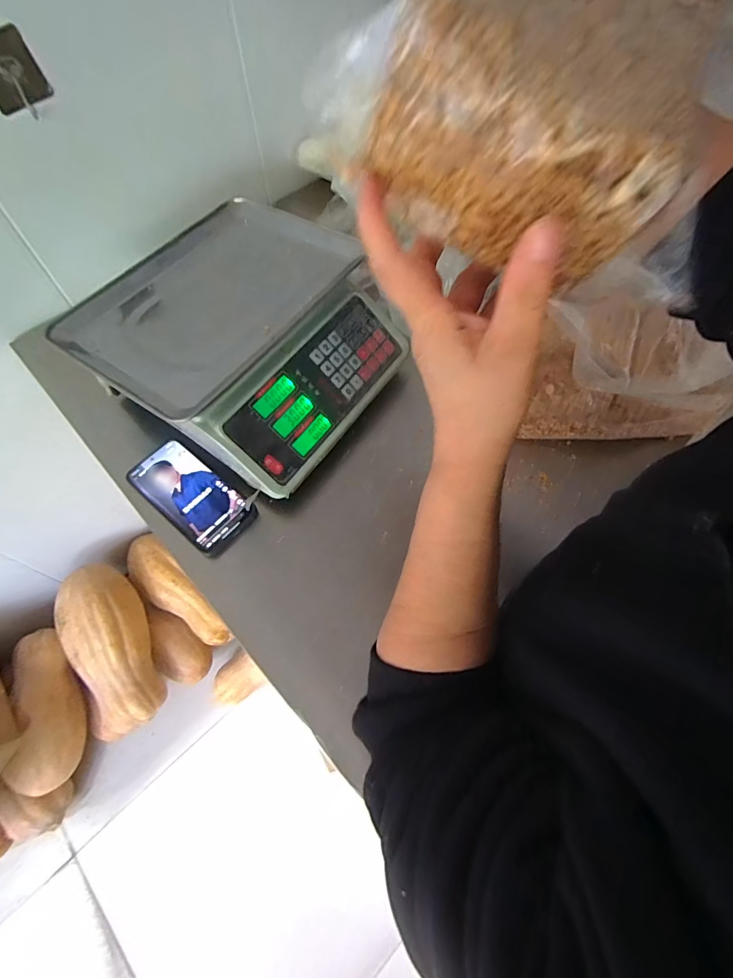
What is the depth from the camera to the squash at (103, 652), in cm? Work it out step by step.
Edge pixels: (79, 568), (140, 727)
Actual size parallel to the image plane ~ 38.0 cm
Size in pixels = sqrt((140 - 79)**2 + (727 - 568)**2) = 170 px
Focal length ~ 450 px
Distance from the camera = focal length * actual size / size in pixels = 450 * 38.0 / 170 = 100.6 cm
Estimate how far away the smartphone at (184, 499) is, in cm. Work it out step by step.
Edge pixels: (154, 451), (240, 534)
Actual size parallel to the image plane ~ 14.4 cm
Size in pixels = sqrt((240 - 154)**2 + (534 - 451)**2) = 120 px
Distance from the camera = focal length * actual size / size in pixels = 450 * 14.4 / 120 = 54.0 cm
